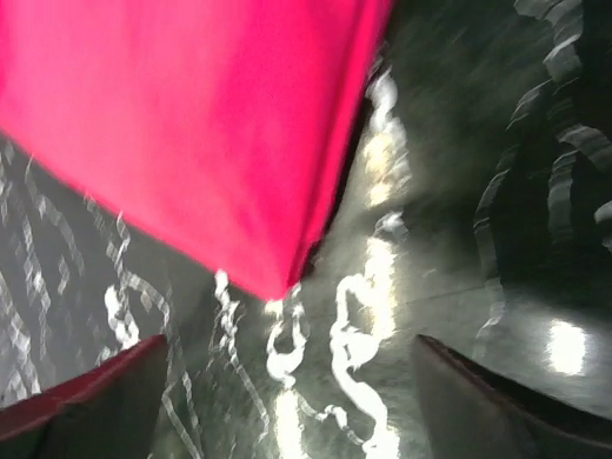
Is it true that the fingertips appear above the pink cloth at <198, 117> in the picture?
no

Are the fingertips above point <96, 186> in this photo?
no

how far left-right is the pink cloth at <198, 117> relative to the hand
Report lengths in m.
left by 0.035 m

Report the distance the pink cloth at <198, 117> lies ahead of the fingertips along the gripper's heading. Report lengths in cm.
approx. 8.4 cm

